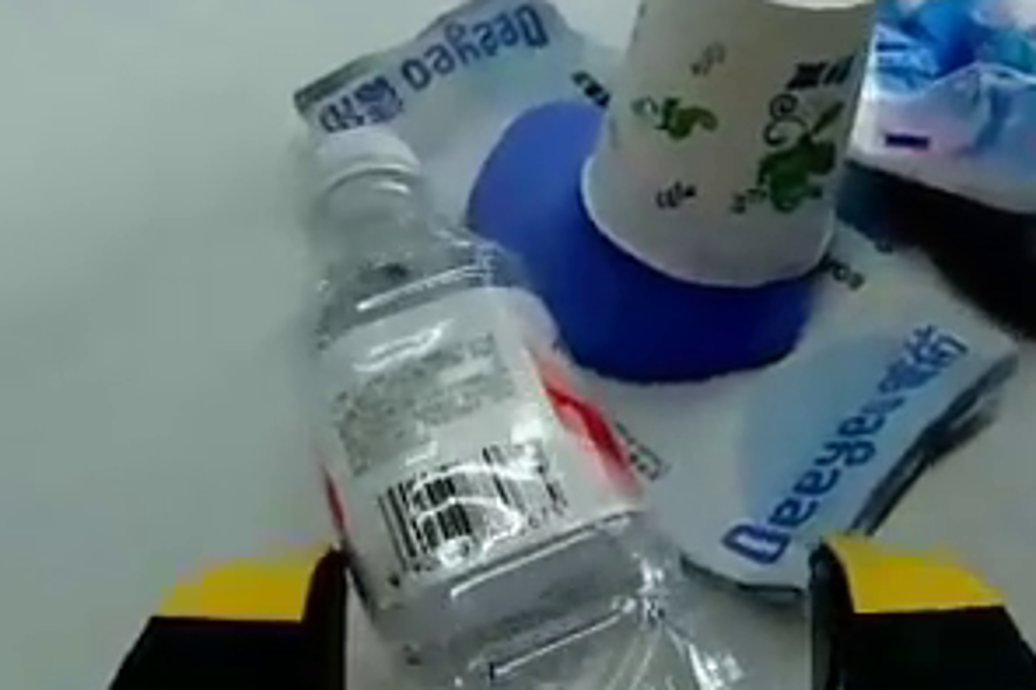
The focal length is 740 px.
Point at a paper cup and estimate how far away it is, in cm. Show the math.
Position in the image: (712, 169)
Opposite edges: (624, 62), (843, 135)
Size in pixels = sqrt((843 - 624)**2 + (135 - 62)**2) = 231 px
Actual size ~ 5.4 cm
Depth = focal length * actual size / size in pixels = 740 * 5.4 / 231 = 17.3 cm
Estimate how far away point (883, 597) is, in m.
0.082
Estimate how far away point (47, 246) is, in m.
0.213
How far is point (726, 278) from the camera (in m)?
0.189
